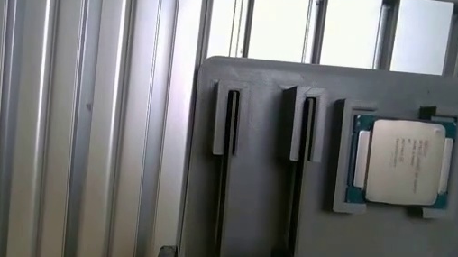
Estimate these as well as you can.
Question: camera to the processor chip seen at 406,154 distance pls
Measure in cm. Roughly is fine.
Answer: 18

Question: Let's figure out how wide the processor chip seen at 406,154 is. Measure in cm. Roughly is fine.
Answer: 4

